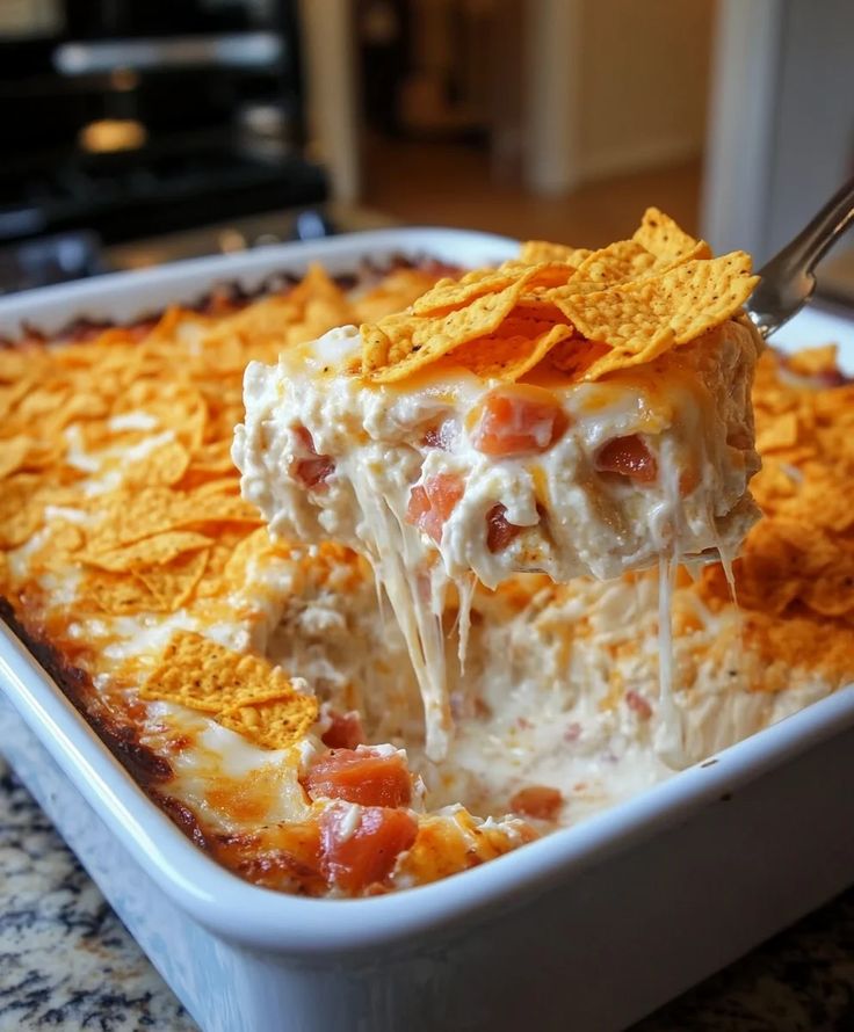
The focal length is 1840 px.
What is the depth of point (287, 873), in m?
0.327
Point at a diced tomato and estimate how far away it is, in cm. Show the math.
Pixel: (360, 778)
Endpoints: (308, 774), (411, 782)
Size in the image = sqrt((411 - 308)^2 + (782 - 774)^2) = 103 px
Physical size: about 2.0 cm
Depth = focal length * physical size / size in the image = 1840 * 2.0 / 103 = 35.7 cm
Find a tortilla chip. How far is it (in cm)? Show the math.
Pixel: (663, 304)
Endpoints: (577, 327), (758, 281)
Size in the image = sqrt((758 - 577)^2 + (327 - 281)^2) = 187 px
Physical size: about 3.6 cm
Depth = focal length * physical size / size in the image = 1840 * 3.6 / 187 = 35.4 cm
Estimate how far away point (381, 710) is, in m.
0.433
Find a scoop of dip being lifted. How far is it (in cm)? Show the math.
Pixel: (516, 427)
Endpoints: (261, 510), (758, 353)
Size in the image = sqrt((758 - 261)^2 + (510 - 353)^2) = 521 px
Physical size: about 10.1 cm
Depth = focal length * physical size / size in the image = 1840 * 10.1 / 521 = 35.7 cm
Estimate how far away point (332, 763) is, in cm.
36.2
